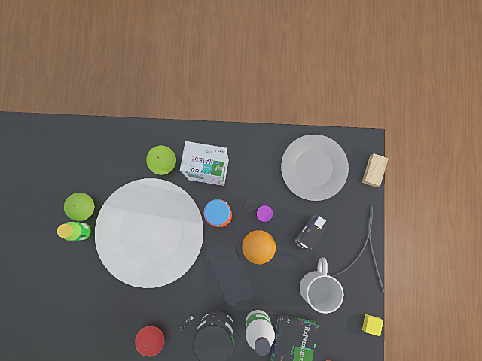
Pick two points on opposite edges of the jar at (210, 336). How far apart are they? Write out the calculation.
Real size ~ 8.6 cm
Endpoints: (193, 336), (234, 336)
Size in pixels = 234 - 193 = 41 px
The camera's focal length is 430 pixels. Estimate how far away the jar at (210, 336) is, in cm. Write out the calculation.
Depth = focal length * real size / size in pixels = 430 * 8.6 / 41 = 90.2 cm
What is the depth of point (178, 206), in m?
1.06
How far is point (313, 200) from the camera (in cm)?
105.5
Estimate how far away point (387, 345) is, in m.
1.67
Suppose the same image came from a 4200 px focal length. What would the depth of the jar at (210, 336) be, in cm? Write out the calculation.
Depth = focal length * real size / size in pixels = 4200 * 8.6 / 41 = 881.0 cm
